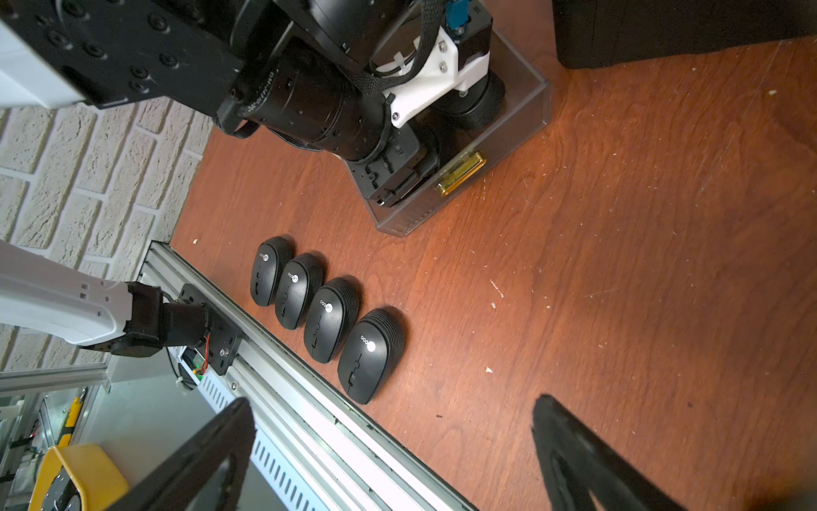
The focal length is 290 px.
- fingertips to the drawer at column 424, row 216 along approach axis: 23.5 centimeters.
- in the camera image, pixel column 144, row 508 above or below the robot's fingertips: Below.
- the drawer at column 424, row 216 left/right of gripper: Right.
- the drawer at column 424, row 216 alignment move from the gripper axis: Right: 2.7 centimeters, down: 2.1 centimeters.
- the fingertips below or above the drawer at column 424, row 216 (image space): Below.
